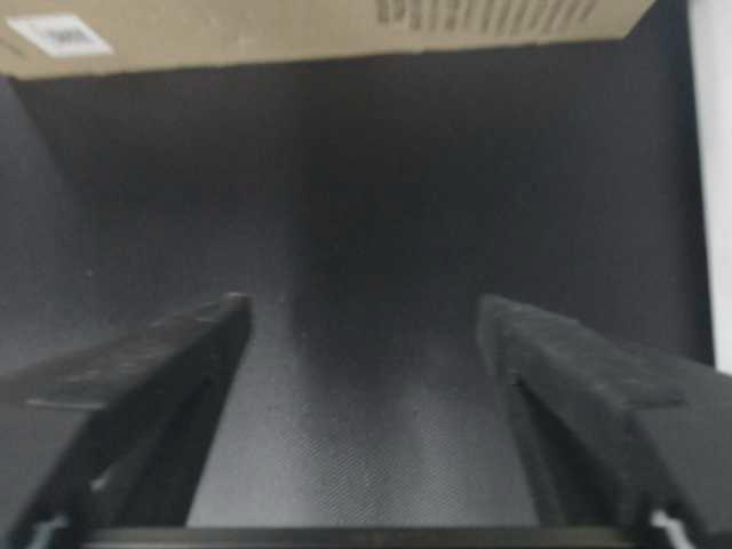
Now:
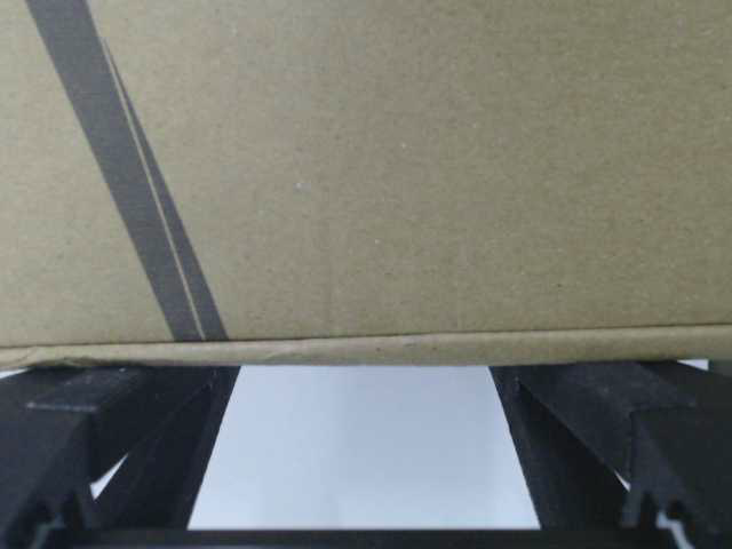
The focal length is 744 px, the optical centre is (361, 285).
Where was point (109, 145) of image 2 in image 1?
out of view
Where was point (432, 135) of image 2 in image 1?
out of view
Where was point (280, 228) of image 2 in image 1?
out of view
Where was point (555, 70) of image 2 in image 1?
out of view
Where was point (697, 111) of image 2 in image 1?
out of view
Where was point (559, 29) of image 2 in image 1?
out of view
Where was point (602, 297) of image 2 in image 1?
out of view
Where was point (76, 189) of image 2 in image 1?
out of view
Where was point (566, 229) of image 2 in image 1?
out of view
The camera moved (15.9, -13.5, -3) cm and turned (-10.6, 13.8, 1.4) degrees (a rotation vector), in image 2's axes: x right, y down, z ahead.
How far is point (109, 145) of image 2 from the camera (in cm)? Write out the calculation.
Match in image 1: out of view, so can't triangulate
Depth ≈ 9.7 cm
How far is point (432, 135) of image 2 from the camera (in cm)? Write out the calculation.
Match in image 1: out of view, so can't triangulate
Depth ≈ 9.5 cm
